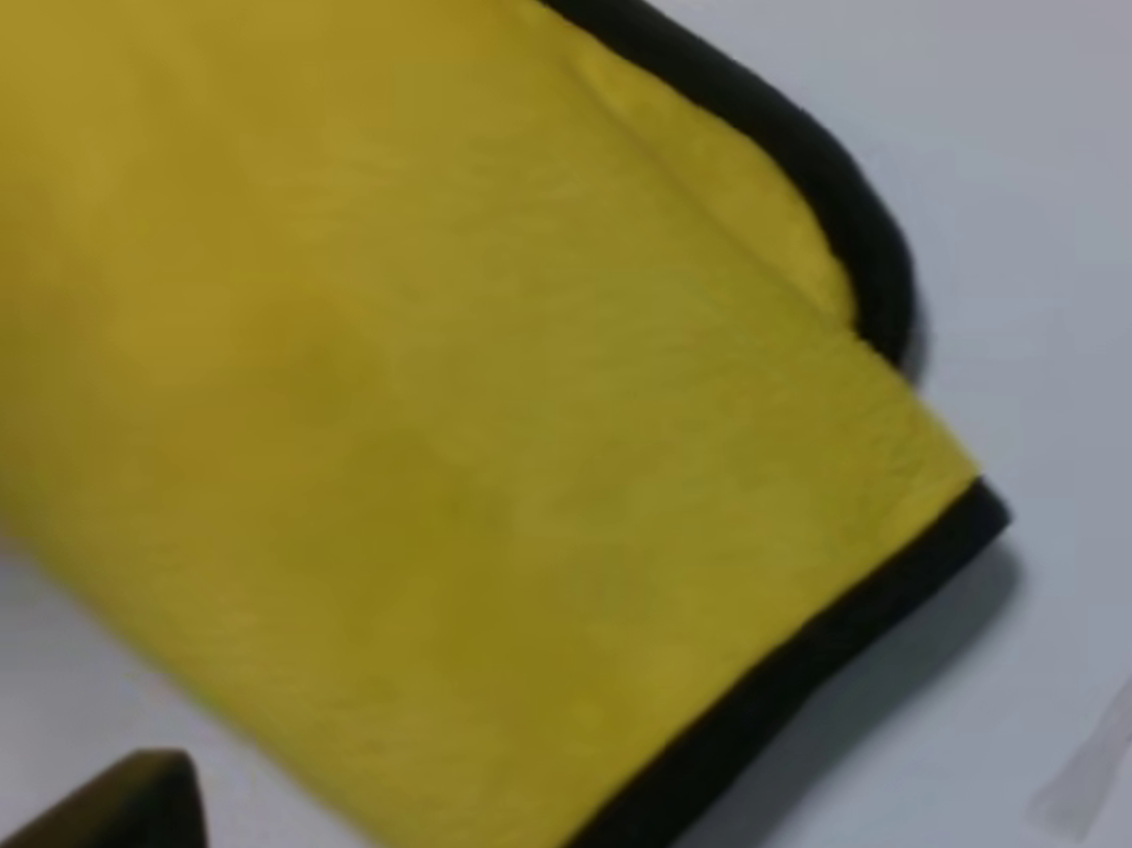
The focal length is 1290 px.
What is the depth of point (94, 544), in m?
0.211
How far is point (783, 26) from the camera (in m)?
0.243
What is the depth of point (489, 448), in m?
0.212
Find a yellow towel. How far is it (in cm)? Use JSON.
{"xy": [435, 395], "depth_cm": 21.3}
